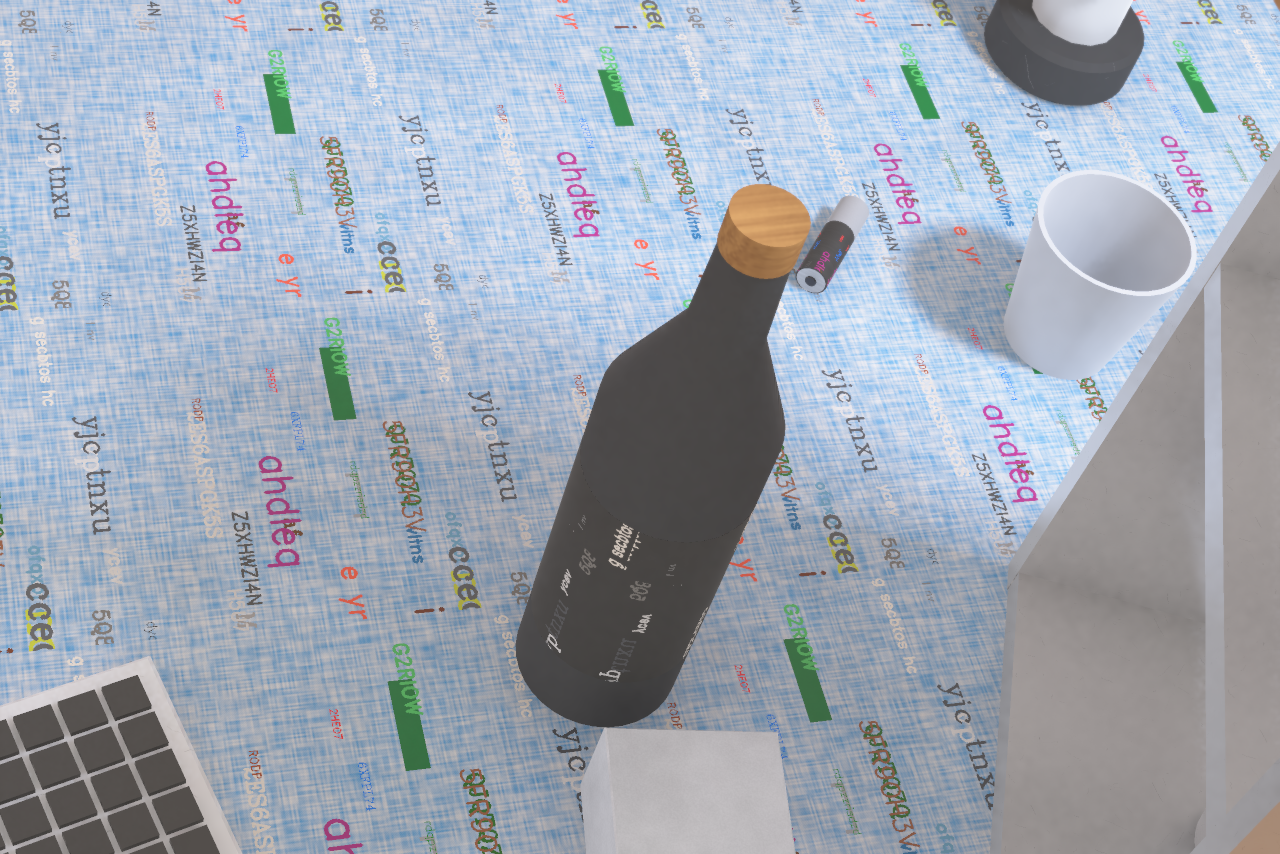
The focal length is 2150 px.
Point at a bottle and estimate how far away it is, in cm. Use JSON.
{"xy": [664, 481], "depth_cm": 82.5}
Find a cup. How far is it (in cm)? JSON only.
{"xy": [1108, 249], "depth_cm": 117.0}
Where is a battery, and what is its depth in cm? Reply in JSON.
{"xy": [832, 244], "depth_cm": 116.1}
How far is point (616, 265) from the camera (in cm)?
114.2
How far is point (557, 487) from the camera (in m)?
1.04
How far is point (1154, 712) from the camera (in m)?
1.02
